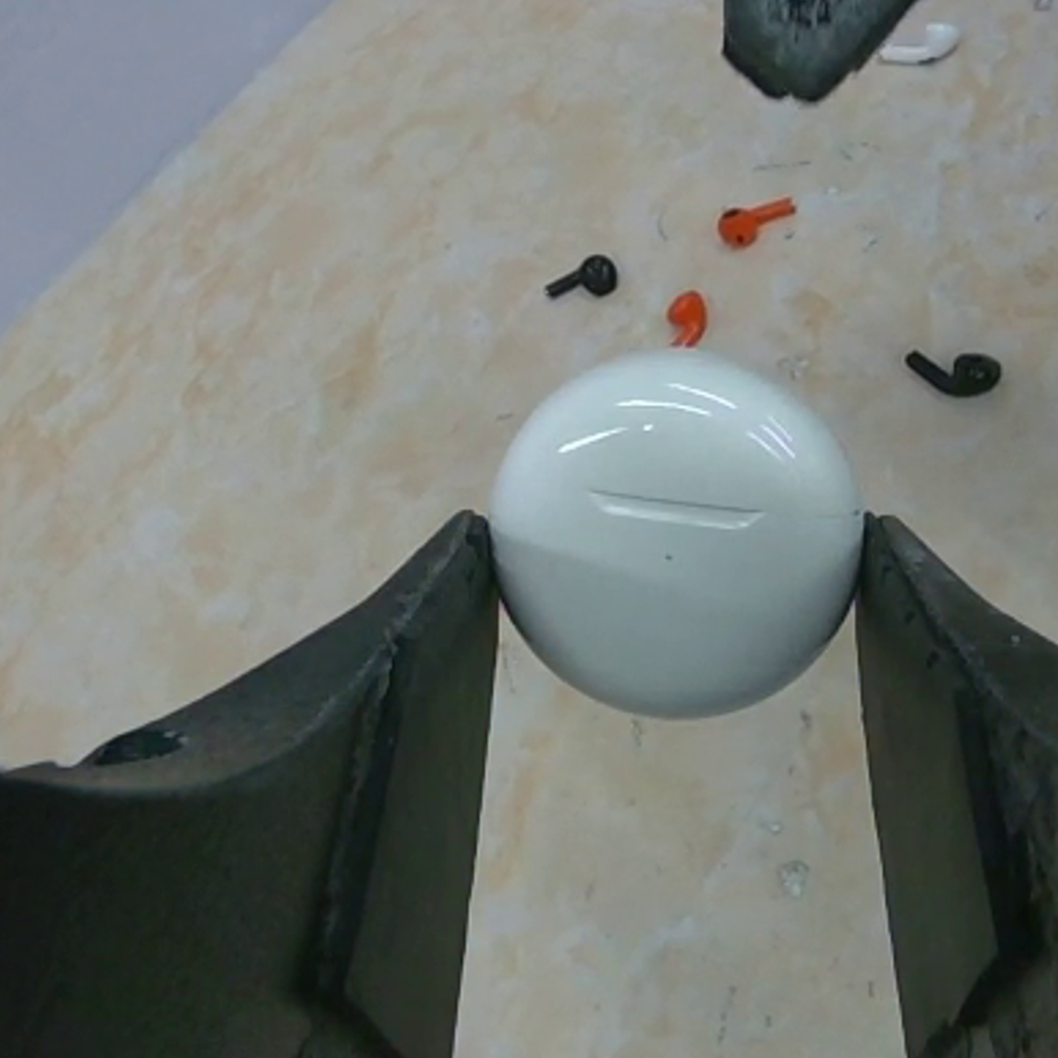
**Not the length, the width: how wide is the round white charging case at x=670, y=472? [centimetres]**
4.8 centimetres

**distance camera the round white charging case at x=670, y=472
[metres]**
0.131 metres

